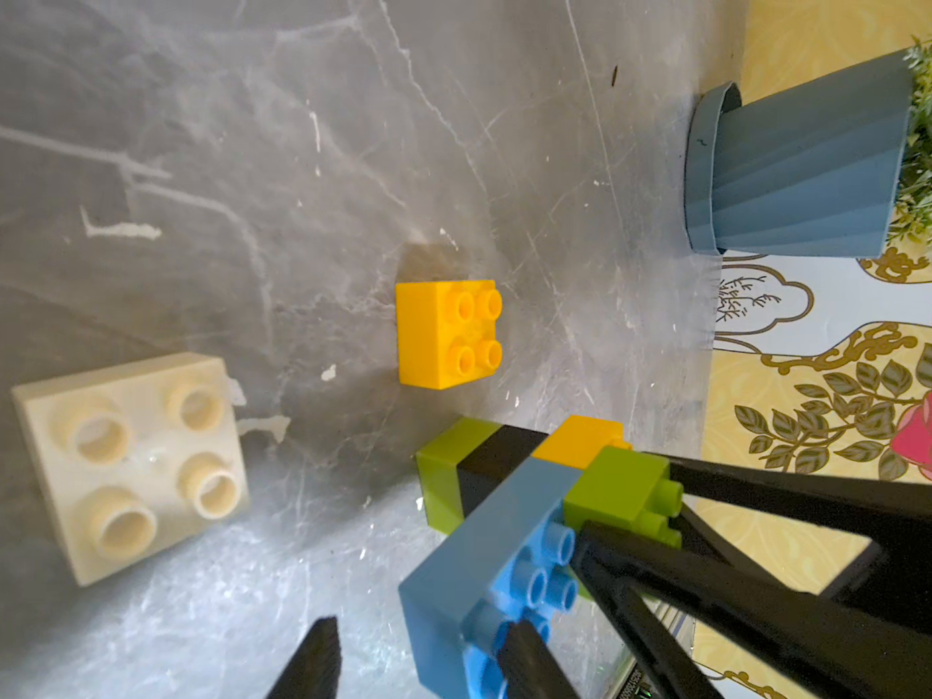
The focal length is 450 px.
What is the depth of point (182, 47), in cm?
9.5
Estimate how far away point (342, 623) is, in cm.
14.8
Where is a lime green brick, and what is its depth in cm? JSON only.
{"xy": [463, 437], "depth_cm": 17.2}
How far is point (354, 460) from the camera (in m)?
0.14
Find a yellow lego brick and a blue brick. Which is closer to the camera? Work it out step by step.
Yellow lego brick: at (450, 350), depth: about 14.2 cm
Blue brick: at (503, 557), depth: about 11.2 cm
Comparison: 11.2 < 14.2
Closer: blue brick
